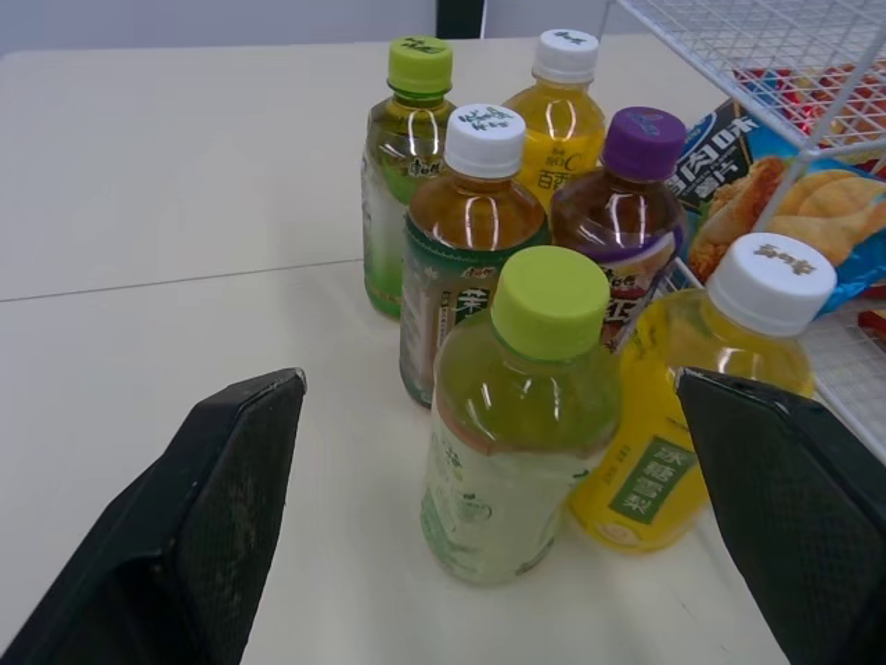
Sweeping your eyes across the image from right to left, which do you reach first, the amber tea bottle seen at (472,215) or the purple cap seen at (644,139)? the purple cap
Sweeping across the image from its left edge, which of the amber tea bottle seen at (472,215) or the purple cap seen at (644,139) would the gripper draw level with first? the amber tea bottle
